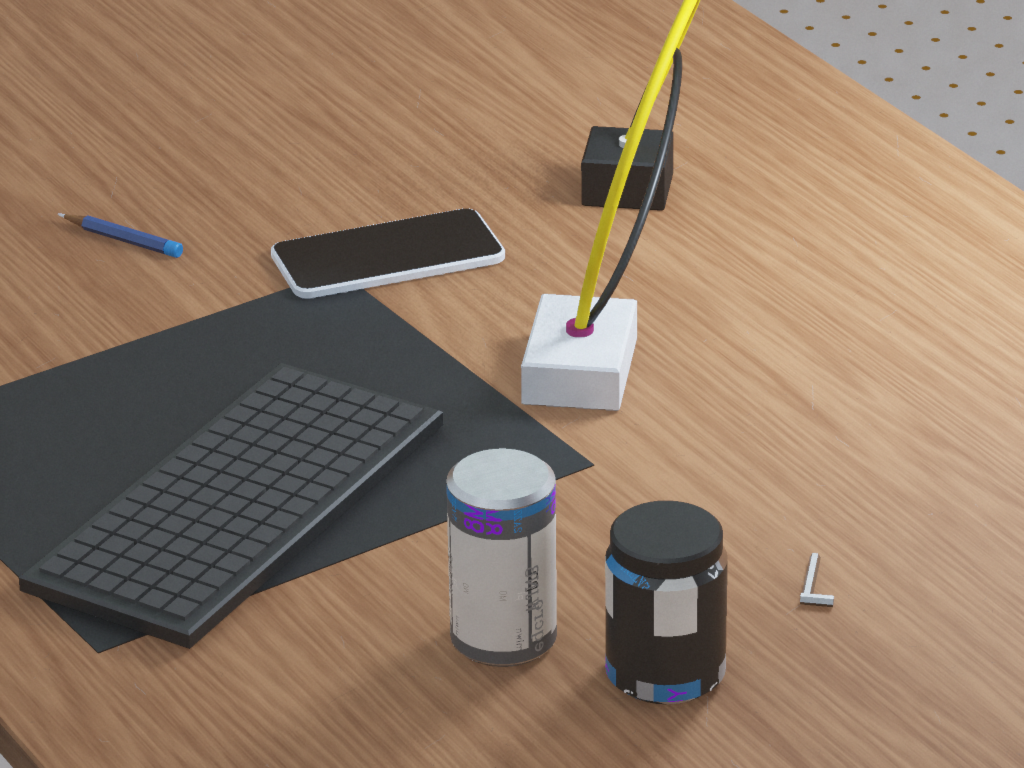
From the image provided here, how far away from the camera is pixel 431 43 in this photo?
330.6 centimetres

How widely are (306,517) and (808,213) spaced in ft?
1.80

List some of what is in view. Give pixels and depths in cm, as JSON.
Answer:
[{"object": "pencil", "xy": [126, 234], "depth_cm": 303.1}, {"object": "hex key", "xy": [810, 585], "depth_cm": 263.7}]

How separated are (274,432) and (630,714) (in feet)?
1.24

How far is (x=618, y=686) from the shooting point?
8.345 feet

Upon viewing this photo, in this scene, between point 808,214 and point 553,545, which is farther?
point 808,214

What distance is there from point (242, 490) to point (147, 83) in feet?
2.05

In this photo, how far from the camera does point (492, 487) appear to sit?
252.5 cm

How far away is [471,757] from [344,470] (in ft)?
1.00

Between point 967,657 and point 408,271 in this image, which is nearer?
point 967,657

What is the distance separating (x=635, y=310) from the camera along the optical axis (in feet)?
9.47

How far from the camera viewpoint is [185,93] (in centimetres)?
323.8

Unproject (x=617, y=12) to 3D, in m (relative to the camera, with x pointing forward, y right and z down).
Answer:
(3.349, 0.084, -0.297)

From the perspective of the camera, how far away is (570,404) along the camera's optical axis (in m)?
2.83

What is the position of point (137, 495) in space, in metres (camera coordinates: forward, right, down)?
(2.714, -0.242, 0.072)

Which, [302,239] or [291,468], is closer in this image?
[291,468]

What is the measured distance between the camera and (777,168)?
122.89 inches

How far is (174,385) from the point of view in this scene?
2864mm
